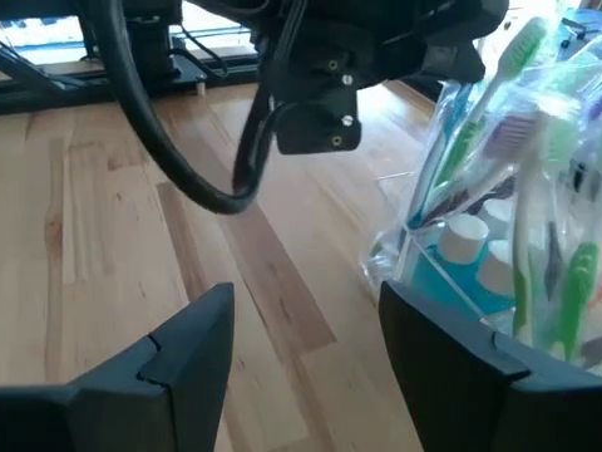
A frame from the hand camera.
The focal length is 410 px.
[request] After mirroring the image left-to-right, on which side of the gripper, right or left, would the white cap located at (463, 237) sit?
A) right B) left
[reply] B
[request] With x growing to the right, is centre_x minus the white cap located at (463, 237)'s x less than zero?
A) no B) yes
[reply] B
